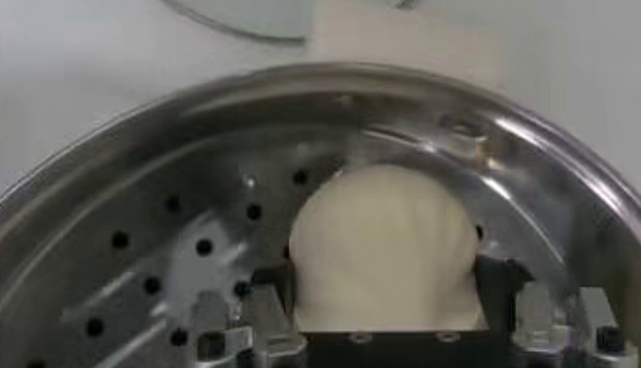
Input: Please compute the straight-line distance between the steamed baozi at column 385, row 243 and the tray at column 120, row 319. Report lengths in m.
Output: Roughly 0.111 m.
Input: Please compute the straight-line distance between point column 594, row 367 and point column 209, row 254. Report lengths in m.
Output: Roughly 0.158 m.
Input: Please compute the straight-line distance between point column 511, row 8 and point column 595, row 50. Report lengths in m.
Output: Roughly 0.079 m.
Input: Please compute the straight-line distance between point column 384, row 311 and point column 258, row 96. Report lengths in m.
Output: Roughly 0.084 m.
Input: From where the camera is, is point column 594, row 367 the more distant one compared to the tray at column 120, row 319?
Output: no
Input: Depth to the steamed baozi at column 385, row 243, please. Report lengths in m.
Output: It's roughly 0.217 m from the lens.
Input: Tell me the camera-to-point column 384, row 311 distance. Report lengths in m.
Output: It's roughly 0.209 m from the lens.
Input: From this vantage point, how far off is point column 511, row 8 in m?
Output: About 0.459 m from the camera.
